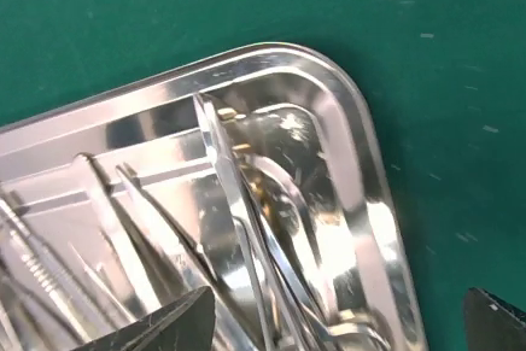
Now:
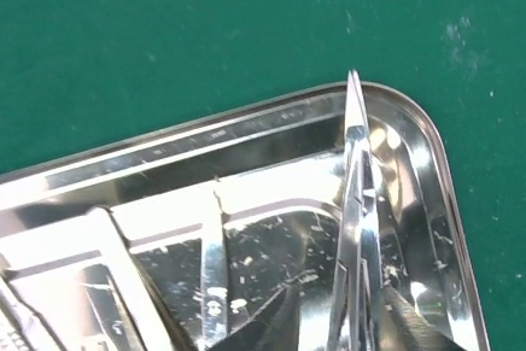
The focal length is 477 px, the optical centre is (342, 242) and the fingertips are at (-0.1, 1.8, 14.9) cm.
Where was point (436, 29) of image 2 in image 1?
out of view
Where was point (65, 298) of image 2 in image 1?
[67, 232]
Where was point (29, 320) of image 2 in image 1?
[40, 249]
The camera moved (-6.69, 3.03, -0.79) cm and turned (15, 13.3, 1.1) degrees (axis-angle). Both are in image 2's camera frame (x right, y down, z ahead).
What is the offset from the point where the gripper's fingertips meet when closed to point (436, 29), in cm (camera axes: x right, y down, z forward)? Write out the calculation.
Match in image 1: out of view, so can't triangulate
Estimated depth ~ 17.3 cm
Right of the camera = (x - centre x) * depth / focal length = (436 - 342) * 17.3 / 477 = 3.4 cm
Down from the camera = (y - centre y) * depth / focal length = (29 - 242) * 17.3 / 477 = -7.7 cm
From the fingertips = (right, down, depth) - fingertips = (3.4, -7.7, 17.3) - (-0.1, 1.8, 14.9) = (3.5, -9.5, 2.4) cm
Between the fingers? no
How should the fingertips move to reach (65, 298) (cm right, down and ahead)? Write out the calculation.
Match in image 1: (67, 232)
Lens distortion: small
With the camera's turn undone = (67, 232) rotated by (-15, -13.3, -1.1) degrees = (-120, 378)
Disparity in x = -120 - 65 = -185 px
Pixels from centre = -120 - 342 = -462 px
Depth = (focal length * move right - pixels from centre * move ahead) / disparity = (477 * (-6.69) - (-462) * (-0.79)) / (-185) = (-3191.13 - 364.98) / (-185) = -3556.11 / (-185) = 19.2 cm
Right of the camera ~ -11.3 cm
Down from the camera ~ 2.3 cm
From the fingertips = (right, down, depth) - fingertips = (-11.3, 2.3, 19.2) - (-0.1, 1.8, 14.9) = (-11.2, 0.5, 4.3) cm
Between the fingers? no
